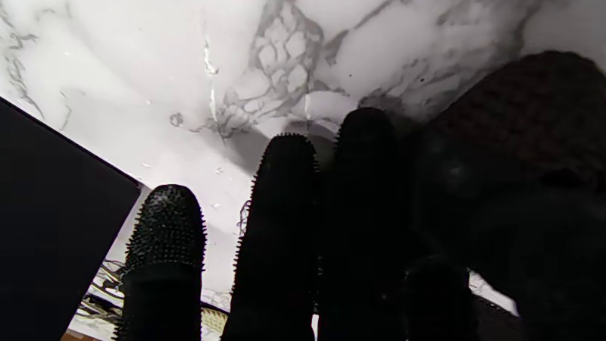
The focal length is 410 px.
1. What's the distance between pixel (585, 62) and pixel (71, 233) in cm? Just the number.
17.9
2. Pick the nearer of pixel (385, 45) and pixel (217, 297).
pixel (385, 45)
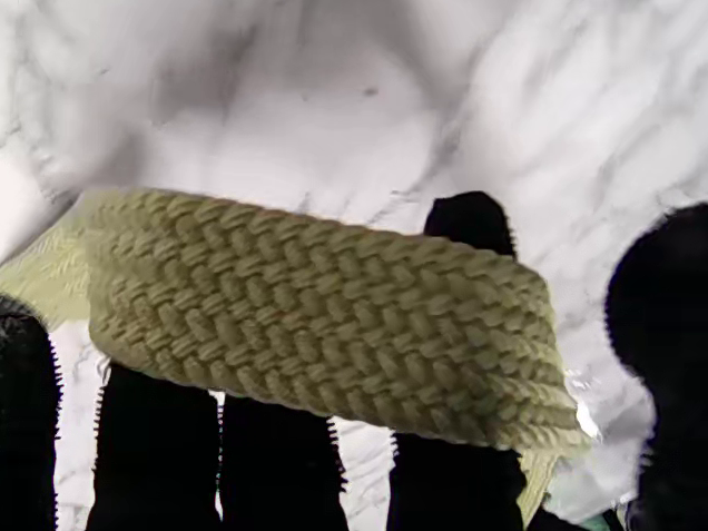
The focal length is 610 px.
3. What's the distance between pixel (593, 504) and pixel (563, 151) in cm? Just the number.
73.4
4. Pick the nearer of pixel (611, 164) and pixel (332, 68).
pixel (332, 68)
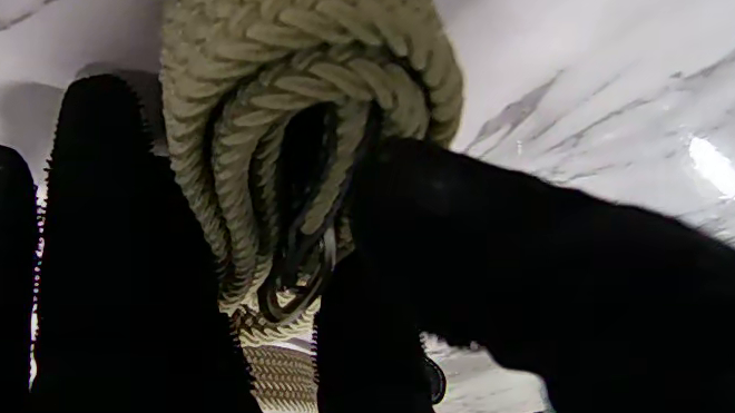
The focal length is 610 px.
5. What's the distance between pixel (626, 22) and pixel (495, 43) in cm? Just the number.
3.2
6. Pick the nearer of pixel (109, 32) and pixel (684, 81).
pixel (109, 32)
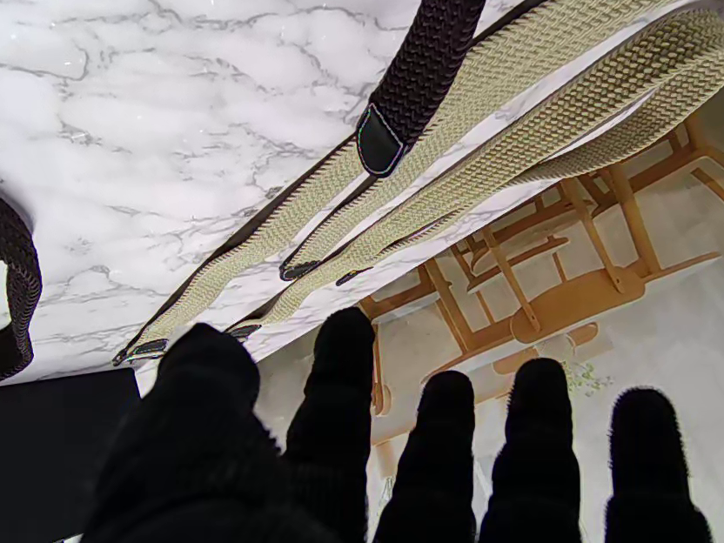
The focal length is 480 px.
7. What's the distance between pixel (584, 50) and pixel (58, 353) in cm? Just the number.
45.8
8. Pick the nearer of pixel (45, 477) and pixel (345, 16).
pixel (345, 16)
